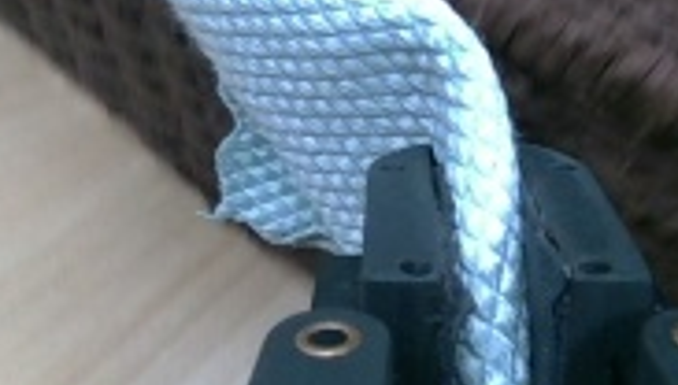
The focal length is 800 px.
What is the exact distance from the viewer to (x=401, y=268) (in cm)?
7.9

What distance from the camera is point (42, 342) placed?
22.1cm

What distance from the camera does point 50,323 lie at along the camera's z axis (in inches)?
8.82

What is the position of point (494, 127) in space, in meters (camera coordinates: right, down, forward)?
(0.019, -0.008, 0.096)

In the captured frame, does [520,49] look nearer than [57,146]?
Yes

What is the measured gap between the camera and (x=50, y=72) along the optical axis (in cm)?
27.9

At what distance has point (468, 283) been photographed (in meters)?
0.087

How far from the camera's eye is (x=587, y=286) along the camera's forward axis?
7.5 centimetres

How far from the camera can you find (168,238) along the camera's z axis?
237 mm

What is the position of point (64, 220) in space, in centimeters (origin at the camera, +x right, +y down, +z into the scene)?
(-8.1, 0.8, 24.3)

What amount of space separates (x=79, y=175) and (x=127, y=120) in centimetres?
2.3

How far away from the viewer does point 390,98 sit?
0.372 ft

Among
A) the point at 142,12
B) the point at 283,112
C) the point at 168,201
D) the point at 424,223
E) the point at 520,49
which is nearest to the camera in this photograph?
the point at 424,223

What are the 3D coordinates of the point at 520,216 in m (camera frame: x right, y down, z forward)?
(0.021, 0.003, 0.092)

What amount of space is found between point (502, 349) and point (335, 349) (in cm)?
2.2

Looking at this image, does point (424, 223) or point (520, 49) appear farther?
point (520, 49)

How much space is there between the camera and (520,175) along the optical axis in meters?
0.097

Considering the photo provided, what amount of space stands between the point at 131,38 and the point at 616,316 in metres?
0.167

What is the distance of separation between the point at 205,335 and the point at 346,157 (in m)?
0.105

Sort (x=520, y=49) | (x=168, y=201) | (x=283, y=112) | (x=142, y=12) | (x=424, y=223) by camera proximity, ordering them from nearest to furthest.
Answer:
(x=424, y=223)
(x=520, y=49)
(x=283, y=112)
(x=142, y=12)
(x=168, y=201)

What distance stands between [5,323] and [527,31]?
0.175m

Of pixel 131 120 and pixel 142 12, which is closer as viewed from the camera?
pixel 142 12

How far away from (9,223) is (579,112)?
181 mm
